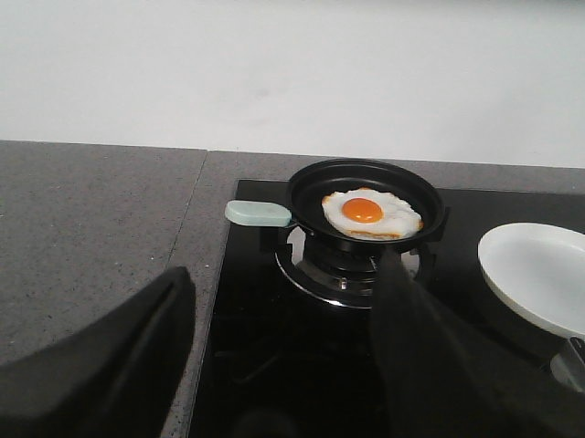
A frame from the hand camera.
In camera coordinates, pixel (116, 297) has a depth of 455 mm.
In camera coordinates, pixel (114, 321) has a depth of 86 mm.
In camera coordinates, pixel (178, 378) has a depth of 109 mm.
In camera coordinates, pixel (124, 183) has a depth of 647 mm.
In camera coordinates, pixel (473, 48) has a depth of 661 mm.
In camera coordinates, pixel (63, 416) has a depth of 63 mm.
